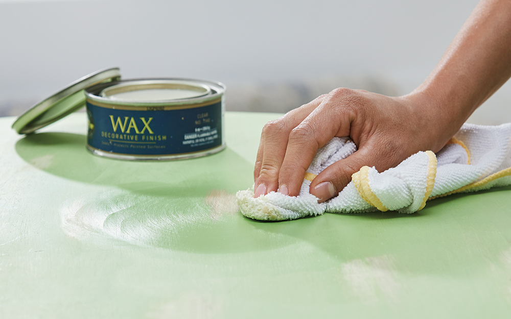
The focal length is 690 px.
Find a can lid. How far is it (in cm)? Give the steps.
Location: (62, 102)
Endpoints: (16, 130), (117, 67)
Span in the image = sqrt((117 - 16)^2 + (130 - 67)^2) = 119 px
Physical span: about 9.2 cm
Depth = focal length * physical span / span in the image = 690 * 9.2 / 119 = 53.3 cm
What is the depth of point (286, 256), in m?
0.348
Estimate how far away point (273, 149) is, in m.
0.401
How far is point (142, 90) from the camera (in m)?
0.533
